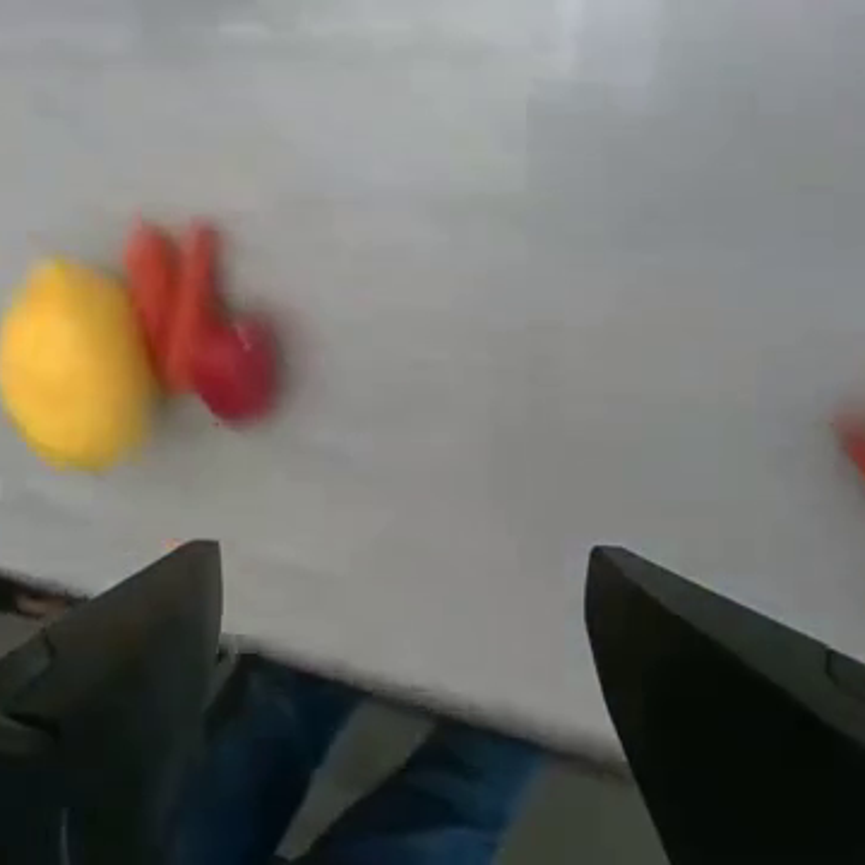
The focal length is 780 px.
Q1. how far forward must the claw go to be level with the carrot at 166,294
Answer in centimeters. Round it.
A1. About 16 cm, forward only.

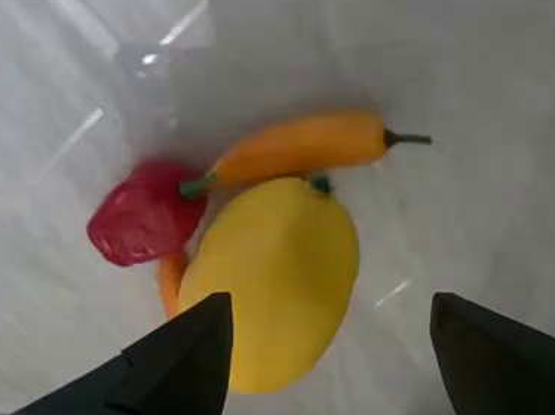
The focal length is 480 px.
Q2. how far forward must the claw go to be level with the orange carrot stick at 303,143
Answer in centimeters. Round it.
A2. About 5 cm, forward only.

